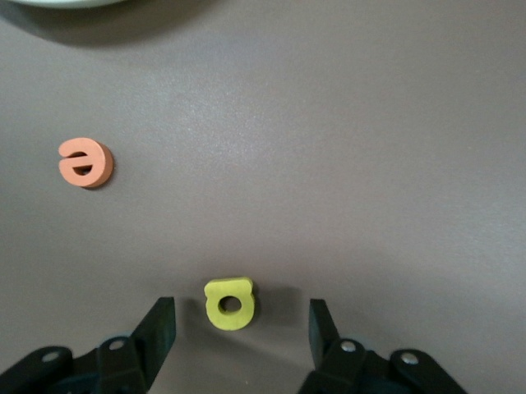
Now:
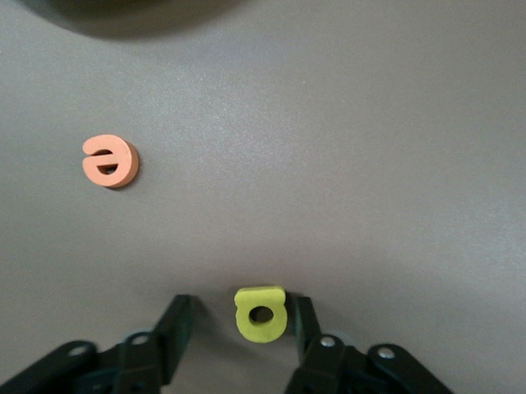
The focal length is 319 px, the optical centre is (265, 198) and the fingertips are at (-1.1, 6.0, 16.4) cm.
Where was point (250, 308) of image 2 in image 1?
[219, 298]
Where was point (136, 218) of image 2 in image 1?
[111, 216]
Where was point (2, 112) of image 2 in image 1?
out of view
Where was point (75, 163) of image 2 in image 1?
[52, 165]
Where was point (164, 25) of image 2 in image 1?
[134, 33]
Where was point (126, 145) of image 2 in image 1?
[100, 147]
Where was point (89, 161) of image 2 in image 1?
[65, 163]
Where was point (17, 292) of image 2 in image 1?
[0, 289]
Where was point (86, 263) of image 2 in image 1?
[65, 259]
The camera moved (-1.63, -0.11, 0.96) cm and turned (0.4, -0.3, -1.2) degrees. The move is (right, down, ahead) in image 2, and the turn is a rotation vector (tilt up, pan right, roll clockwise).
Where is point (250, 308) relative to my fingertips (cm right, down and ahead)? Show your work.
Same point in image 1: (219, 298)
Lens distortion: small
With the camera's turn undone = (219, 298) rotated by (-0.4, 0.3, 1.2) degrees = (218, 299)
Disparity in x = 218 - 250 = -32 px
Pixels from centre = 218 - 265 = -47 px
Depth = (focal length × move right - pixels from centre × move ahead) / disparity = (319 × (-1.63) - (-47) × 0.96) / (-32) = (-519.97 - (-45.12)) / (-32) = -474.85 / (-32) = 14.8 cm
Right of the camera = (x - centre x) × depth / focal length = (250 - 265) × 14.8 / 319 = -0.7 cm
Down from the camera = (y - centre y) × depth / focal length = (308 - 198) × 14.8 / 319 = 5.1 cm
From the fingertips = (right, down, depth) - fingertips = (-0.7, 5.1, 14.8) - (-1.1, 6.0, 16.4) = (0.4, -0.9, -1.6) cm
Between the fingers? maybe
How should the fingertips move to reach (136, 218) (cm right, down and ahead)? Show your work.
Same point in image 1: (111, 216)
Lens distortion: small
With the camera's turn undone = (111, 216) rotated by (-0.4, 0.3, 1.2) degrees = (113, 215)
Disparity in x = 113 - 136 = -23 px
Pixels from centre = 113 - 265 = -152 px
Depth = (focal length × move right - pixels from centre × move ahead) / disparity = (319 × (-1.63) - (-152) × 0.96) / (-23) = (-519.97 - (-145.92)) / (-23) = -374.05 / (-23) = 16.3 cm
Right of the camera = (x - centre x) × depth / focal length = (136 - 265) × 16.3 / 319 = -6.6 cm
Down from the camera = (y - centre y) × depth / focal length = (218 - 198) × 16.3 / 319 = 1.0 cm
From the fingertips = (right, down, depth) - fingertips = (-6.6, 1.0, 16.3) - (-1.1, 6.0, 16.4) = (-5.5, -5.0, -0.1) cm
Between the fingers? no
